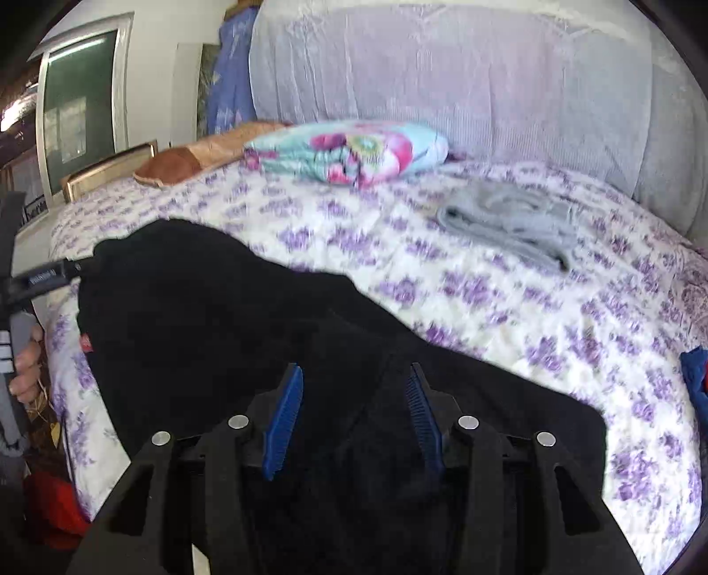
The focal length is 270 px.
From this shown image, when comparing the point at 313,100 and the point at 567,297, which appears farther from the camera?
the point at 313,100

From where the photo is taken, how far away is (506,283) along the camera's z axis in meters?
0.30

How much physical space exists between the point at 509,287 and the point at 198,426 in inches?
13.31

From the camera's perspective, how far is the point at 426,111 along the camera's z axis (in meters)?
0.66

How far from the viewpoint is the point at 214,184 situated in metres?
0.54

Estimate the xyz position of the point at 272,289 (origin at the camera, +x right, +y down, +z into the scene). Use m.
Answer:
(-0.074, -0.010, 0.231)

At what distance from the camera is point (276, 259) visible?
30.7 centimetres

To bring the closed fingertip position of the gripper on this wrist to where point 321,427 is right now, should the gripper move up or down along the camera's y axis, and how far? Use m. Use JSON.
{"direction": "down", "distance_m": 0.038}

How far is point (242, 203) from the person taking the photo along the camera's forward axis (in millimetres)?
434

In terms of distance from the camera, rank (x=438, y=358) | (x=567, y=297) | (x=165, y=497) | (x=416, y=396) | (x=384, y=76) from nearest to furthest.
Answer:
1. (x=165, y=497)
2. (x=416, y=396)
3. (x=438, y=358)
4. (x=567, y=297)
5. (x=384, y=76)

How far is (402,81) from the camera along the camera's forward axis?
0.63 meters

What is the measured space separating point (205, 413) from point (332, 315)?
0.12 meters

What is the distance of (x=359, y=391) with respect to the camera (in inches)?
6.61

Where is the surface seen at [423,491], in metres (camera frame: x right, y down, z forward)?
(0.036, 0.102, 0.117)

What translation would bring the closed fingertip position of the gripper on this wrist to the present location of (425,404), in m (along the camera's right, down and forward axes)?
(0.023, -0.001, -0.041)

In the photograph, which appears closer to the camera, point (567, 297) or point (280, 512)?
point (280, 512)

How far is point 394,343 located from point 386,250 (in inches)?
6.89

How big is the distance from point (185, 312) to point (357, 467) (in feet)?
0.59

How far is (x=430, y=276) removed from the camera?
0.30 meters

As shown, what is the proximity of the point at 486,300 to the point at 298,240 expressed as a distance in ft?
0.79

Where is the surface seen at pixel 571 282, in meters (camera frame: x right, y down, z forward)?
(0.325, -0.029, 0.319)

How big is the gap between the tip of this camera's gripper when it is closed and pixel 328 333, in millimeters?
77

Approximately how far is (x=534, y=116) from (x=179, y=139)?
179.8cm

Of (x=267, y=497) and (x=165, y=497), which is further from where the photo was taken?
(x=267, y=497)

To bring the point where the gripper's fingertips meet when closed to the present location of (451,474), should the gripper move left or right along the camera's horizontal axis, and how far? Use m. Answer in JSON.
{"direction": "right", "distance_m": 0.024}

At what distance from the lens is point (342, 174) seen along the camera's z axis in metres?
0.49

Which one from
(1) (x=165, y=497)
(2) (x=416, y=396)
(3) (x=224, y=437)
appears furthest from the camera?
(2) (x=416, y=396)
